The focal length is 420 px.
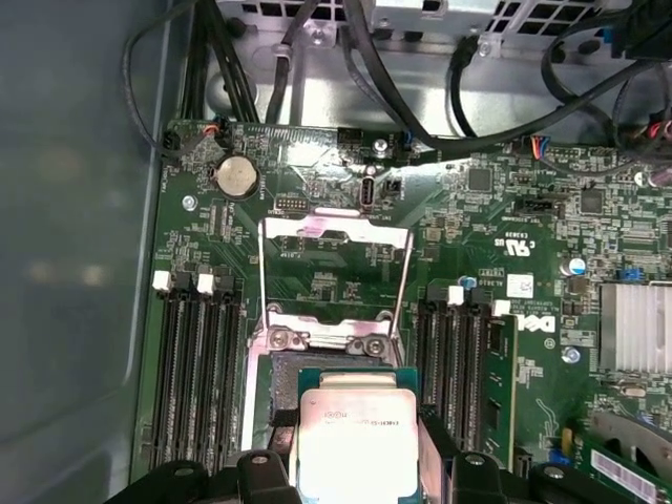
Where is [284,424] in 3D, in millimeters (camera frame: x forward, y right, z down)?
(139, -17, 56)

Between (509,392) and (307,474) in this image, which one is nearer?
(307,474)

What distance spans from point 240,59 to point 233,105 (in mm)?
32

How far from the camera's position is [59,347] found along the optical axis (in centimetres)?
14.5

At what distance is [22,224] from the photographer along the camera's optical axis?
0.12 m

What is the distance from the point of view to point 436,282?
8.17 inches

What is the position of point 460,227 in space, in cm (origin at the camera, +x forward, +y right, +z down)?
(21.0, 6.4, -1.5)

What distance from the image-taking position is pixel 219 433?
20.0cm

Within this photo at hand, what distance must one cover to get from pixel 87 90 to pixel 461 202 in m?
0.17

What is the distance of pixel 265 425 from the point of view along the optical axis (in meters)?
0.20

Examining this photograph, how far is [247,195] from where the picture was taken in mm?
209

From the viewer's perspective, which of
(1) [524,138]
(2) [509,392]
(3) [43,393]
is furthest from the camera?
(1) [524,138]

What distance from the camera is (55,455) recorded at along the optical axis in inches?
5.79

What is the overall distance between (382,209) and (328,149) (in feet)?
0.14

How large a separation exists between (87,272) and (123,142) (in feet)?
0.19

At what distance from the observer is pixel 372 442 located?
14.9 cm

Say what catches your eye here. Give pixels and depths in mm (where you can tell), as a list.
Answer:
- cpu cover (337, 223)
- green board (200, 225): 210 mm

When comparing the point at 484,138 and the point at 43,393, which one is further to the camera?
the point at 484,138
